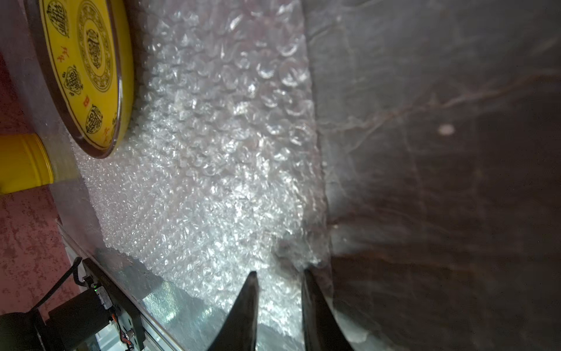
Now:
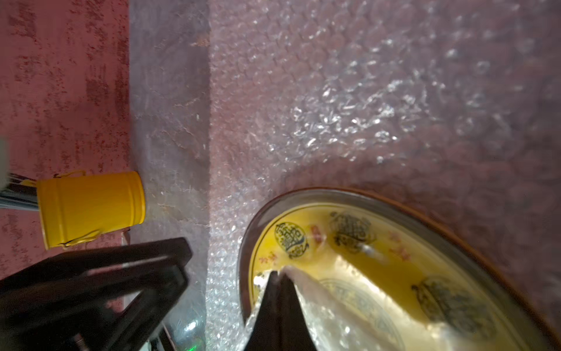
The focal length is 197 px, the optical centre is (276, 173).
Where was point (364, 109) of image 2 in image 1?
out of view
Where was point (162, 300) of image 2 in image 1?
moved
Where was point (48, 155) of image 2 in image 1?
out of view
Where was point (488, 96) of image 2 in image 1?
out of view
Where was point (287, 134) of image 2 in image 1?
out of view
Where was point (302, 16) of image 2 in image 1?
out of view
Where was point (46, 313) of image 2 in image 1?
out of view
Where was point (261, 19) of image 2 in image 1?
out of view
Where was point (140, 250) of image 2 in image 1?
moved
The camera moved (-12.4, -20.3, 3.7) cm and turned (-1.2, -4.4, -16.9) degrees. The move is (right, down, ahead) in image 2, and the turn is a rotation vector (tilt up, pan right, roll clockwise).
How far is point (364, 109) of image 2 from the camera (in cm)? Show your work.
In image 1: out of view, so can't triangulate
Depth ≈ 9.9 cm
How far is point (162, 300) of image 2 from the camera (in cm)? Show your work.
In image 1: it moved, so can't triangulate
Depth ≈ 10.3 cm
